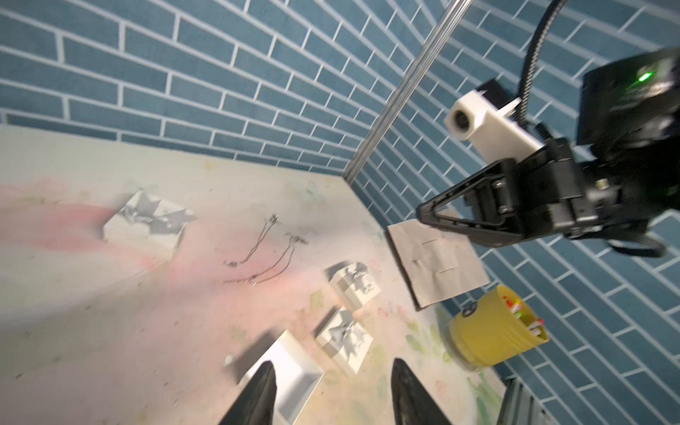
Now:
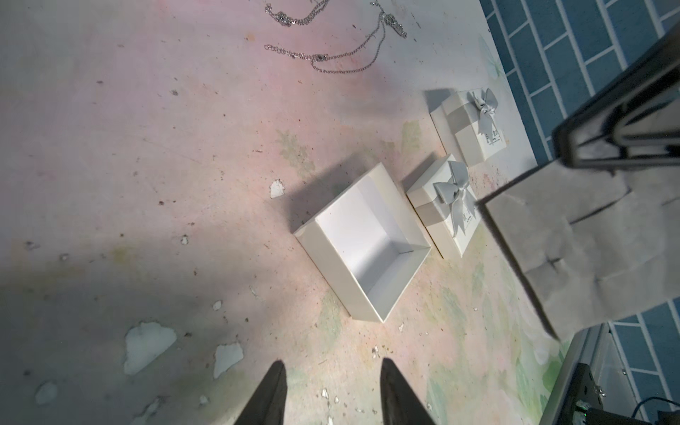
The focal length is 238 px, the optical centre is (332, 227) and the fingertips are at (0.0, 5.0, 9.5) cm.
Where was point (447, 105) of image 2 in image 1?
[335, 277]
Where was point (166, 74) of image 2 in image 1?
[172, 316]
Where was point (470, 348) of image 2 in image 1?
out of view
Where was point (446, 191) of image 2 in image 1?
[337, 333]
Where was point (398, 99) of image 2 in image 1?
[305, 281]
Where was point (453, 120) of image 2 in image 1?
[341, 285]
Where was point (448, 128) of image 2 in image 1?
[340, 289]
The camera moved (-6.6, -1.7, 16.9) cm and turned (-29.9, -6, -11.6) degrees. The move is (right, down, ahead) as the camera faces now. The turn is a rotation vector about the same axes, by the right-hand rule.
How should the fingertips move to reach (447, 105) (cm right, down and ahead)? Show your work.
Same point in image 1: (335, 277)
Lens distortion: small
Corrected for the turn = (335, 277) rotated by (29.9, 6, 11.6) degrees = (364, 152)
Shift in x = 364 - 447 = -83 px
Pixels from centre = 364 - 332 = 32 px
Depth = (focal length × move right - pixels from centre × move ahead) / shift = (238 × (-6.6) - 32 × 16.9) / (-83) = (-1570.8 - 540.8) / (-83) = -2111.6 / (-83) = 25.4 cm
Right of the camera ≈ 12.3 cm
Down from the camera ≈ -12.3 cm
Offset = (right, down, depth) - fingertips = (12.3, -12.3, 25.4) - (0.0, 5.0, 9.5) = (12.3, -17.3, 15.9) cm
Between the fingers? no
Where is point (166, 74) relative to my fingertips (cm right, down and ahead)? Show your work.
Same point in image 1: (172, 316)
Lens distortion: small, but non-square pixels can throw off triangulation
Depth by eye ≈ 13.2 cm
Right of the camera ≈ -9.2 cm
Down from the camera ≈ -7.9 cm
Offset = (right, down, depth) - fingertips = (-9.2, -7.9, 13.2) - (0.0, 5.0, 9.5) = (-9.2, -12.9, 3.7) cm
Between the fingers? no
